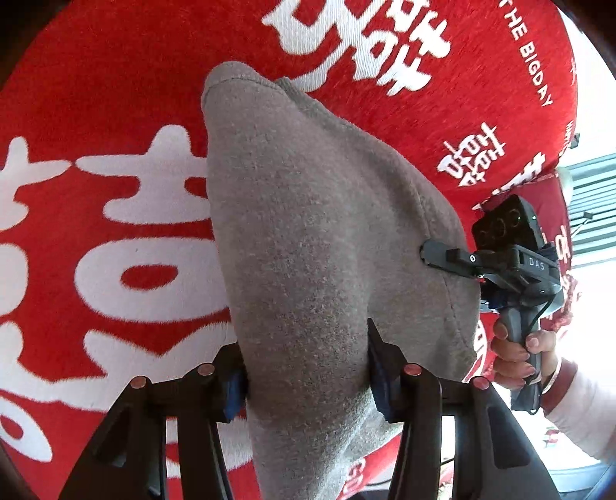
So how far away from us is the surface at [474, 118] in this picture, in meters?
0.251 m.
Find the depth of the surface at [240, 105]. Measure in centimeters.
10.6 cm.
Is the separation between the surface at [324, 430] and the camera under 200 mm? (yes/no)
Yes.
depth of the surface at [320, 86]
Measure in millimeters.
175 mm.
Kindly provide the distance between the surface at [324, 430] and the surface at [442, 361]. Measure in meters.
0.125 m.
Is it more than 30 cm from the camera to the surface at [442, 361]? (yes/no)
No.
